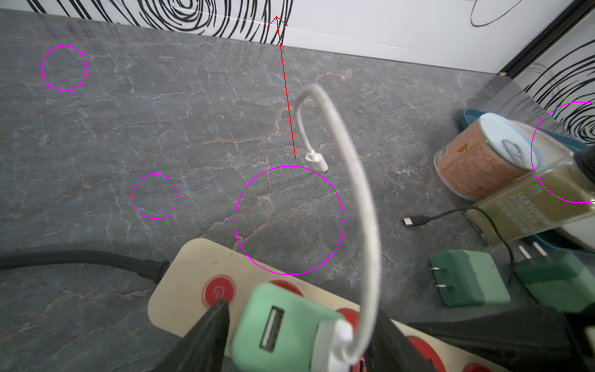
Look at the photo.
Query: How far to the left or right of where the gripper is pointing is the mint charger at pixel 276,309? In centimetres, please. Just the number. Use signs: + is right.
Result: -0.7
